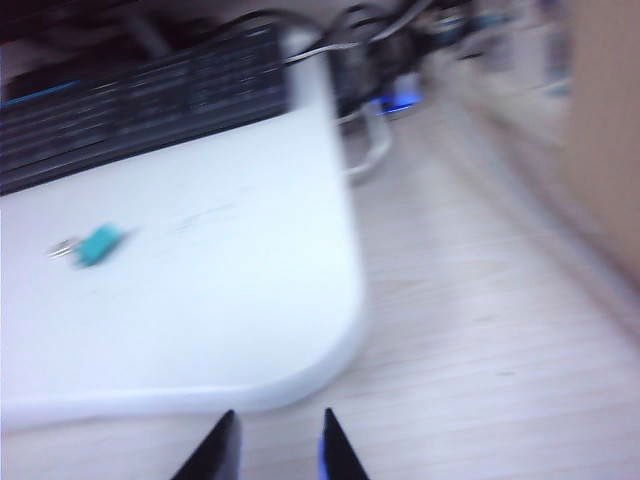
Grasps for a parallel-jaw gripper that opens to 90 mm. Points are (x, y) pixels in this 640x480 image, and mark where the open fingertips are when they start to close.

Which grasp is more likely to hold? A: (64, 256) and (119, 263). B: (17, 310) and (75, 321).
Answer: A

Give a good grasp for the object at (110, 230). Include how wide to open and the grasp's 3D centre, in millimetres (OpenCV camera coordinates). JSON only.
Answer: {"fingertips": [[64, 279], [134, 223]], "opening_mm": 51, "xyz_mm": [-136, 7, 276]}

